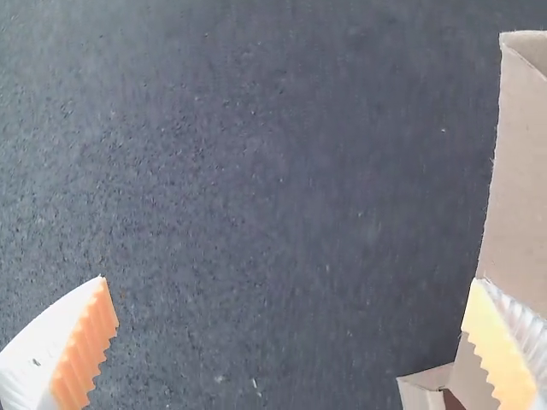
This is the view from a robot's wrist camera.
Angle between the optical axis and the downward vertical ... 19 degrees
